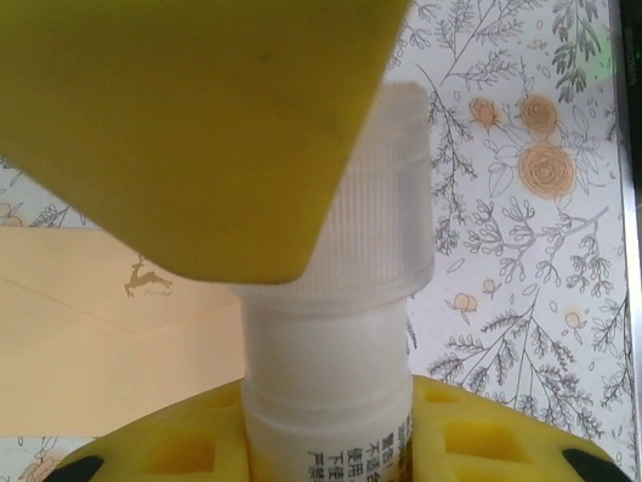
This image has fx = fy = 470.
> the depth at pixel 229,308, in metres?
0.263 metres or so.
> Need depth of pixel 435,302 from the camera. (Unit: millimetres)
279 millimetres.
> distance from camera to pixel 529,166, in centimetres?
It's about 30.6 centimetres away.
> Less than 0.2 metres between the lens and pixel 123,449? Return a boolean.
True
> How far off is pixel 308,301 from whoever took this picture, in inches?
Somewhere near 2.2 inches.
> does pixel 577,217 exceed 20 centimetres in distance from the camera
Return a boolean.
True
